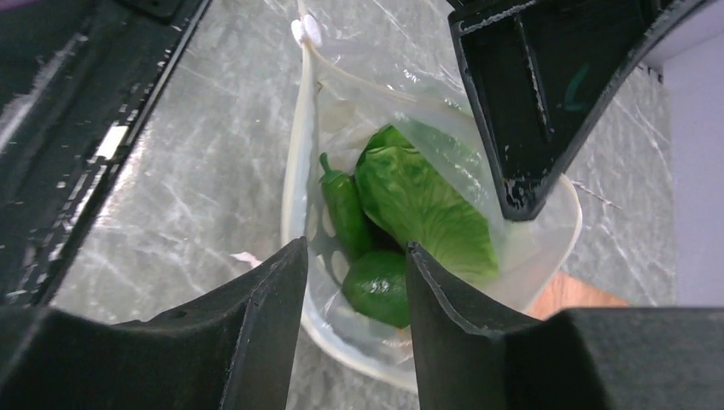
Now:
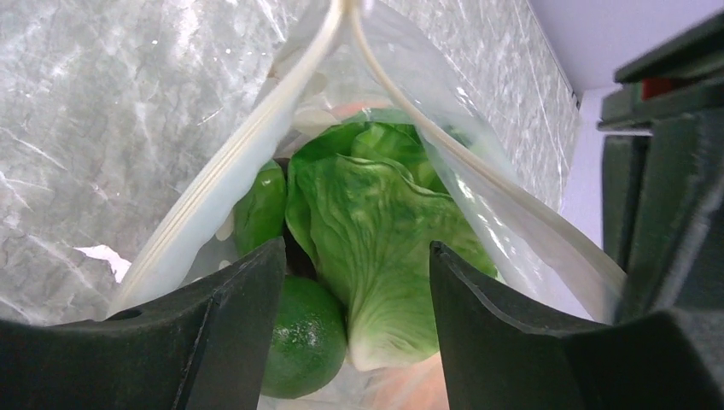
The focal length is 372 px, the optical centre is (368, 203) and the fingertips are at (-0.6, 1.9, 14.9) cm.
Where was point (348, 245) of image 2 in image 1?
[398, 211]
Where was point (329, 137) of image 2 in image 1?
[370, 143]
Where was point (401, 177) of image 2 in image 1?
[401, 148]
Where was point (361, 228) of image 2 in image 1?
[398, 194]
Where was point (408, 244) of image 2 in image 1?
[428, 191]
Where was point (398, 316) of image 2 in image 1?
[454, 252]
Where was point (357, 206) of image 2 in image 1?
[388, 180]
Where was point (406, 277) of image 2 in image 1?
[440, 215]
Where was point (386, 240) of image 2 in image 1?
[414, 195]
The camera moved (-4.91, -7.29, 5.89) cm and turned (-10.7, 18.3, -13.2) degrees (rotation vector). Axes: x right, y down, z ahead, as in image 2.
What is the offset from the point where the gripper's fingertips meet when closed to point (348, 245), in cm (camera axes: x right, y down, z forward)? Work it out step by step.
In image 1: (398, 211)
Lens distortion: small
Without the rotation = (398, 211) rotated by (10.7, -18.3, 13.2) degrees = (283, 133)
Disparity in y = 133 - 245 = -112 px
Pixels from centre = 133 - 203 = -70 px
Depth = (focal length × move down - pixels from centre × move ahead) / disparity = (372 × (-7.29) - (-70) × 5.89) / (-112) = (-2711.88 - (-412.3)) / (-112) = -2299.58 / (-112) = 20.5 cm
Right of the camera = (x - centre x) × depth / focal length = (348 - 368) × 20.5 / 372 = -1.1 cm
Down from the camera = (y - centre y) × depth / focal length = (245 - 203) × 20.5 / 372 = 2.3 cm
From the fingertips = (right, down, depth) - fingertips = (-1.1, 2.3, 20.5) - (-0.6, 1.9, 14.9) = (-0.5, 0.4, 5.6) cm
Would closing now pinch that exact spot? no
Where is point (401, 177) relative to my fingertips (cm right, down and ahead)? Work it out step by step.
In image 1: (401, 148)
Lens distortion: small
Without the rotation = (401, 148) rotated by (10.7, -18.3, 13.2) degrees = (301, 68)
Disparity in y = 68 - 177 = -109 px
Pixels from centre = 68 - 203 = -135 px
Depth = (focal length × move down - pixels from centre × move ahead) / disparity = (372 × (-7.29) - (-135) × 5.89) / (-109) = (-2711.88 - (-795.15)) / (-109) = -1916.73 / (-109) = 17.6 cm
Right of the camera = (x - centre x) × depth / focal length = (401 - 368) × 17.6 / 372 = 1.6 cm
Down from the camera = (y - centre y) × depth / focal length = (177 - 203) × 17.6 / 372 = -1.2 cm
From the fingertips = (right, down, depth) - fingertips = (1.6, -1.2, 17.6) - (-0.6, 1.9, 14.9) = (2.2, -3.1, 2.7) cm
Would closing now pinch that exact spot? no
